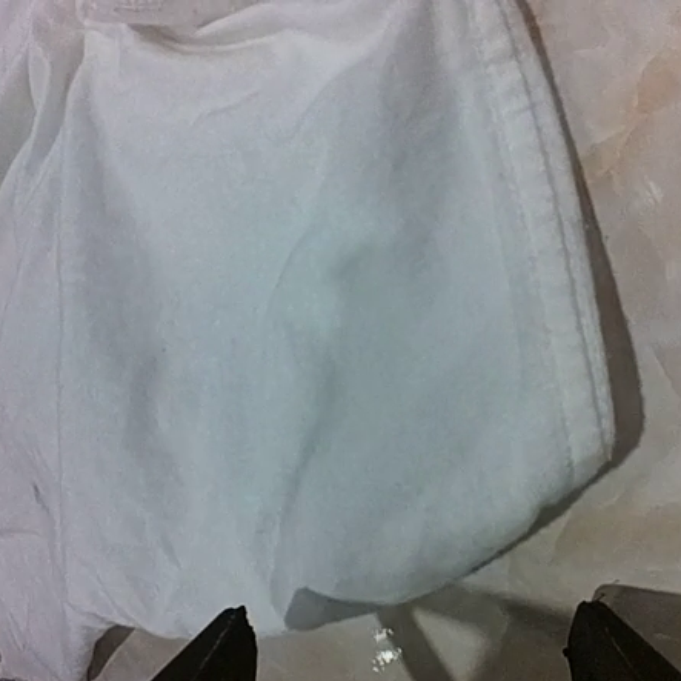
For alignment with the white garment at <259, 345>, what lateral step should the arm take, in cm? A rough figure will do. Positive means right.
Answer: -4
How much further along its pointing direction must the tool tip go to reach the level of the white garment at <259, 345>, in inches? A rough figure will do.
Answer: 2
